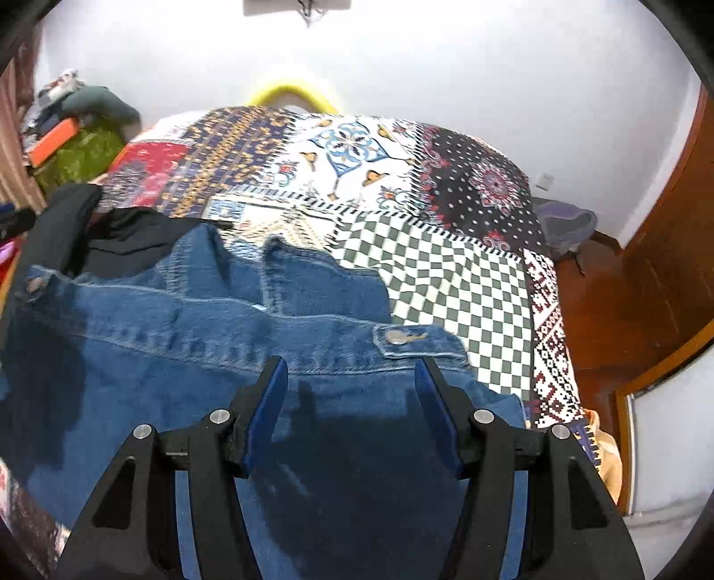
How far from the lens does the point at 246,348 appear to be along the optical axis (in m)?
0.157

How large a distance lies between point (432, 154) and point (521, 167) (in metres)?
1.048

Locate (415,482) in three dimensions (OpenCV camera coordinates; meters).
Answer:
(0.043, 0.121, 0.145)

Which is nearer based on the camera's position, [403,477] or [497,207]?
[403,477]

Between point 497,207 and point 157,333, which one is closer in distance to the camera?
point 157,333

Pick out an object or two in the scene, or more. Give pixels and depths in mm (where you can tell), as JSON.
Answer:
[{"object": "wooden door", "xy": [647, 268]}, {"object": "patchwork bed cover", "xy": [446, 277], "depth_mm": 300}, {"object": "metal button", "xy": [395, 337], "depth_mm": 195}, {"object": "black garment", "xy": [125, 246], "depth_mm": 230}, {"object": "blue denim jacket", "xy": [179, 335], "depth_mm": 146}]

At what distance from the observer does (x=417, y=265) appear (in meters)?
0.299

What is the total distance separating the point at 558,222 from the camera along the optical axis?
0.910 metres

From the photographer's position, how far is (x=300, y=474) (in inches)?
5.54

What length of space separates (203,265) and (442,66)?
111.2cm

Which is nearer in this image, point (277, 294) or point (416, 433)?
point (416, 433)

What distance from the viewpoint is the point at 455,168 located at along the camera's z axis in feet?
1.202

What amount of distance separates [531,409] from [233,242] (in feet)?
1.234

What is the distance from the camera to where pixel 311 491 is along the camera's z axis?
0.136 meters

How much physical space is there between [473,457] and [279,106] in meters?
1.252

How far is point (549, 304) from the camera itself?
1.006ft

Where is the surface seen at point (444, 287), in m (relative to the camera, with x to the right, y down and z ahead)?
(0.106, -0.009, 0.293)

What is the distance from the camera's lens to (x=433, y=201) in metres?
0.342
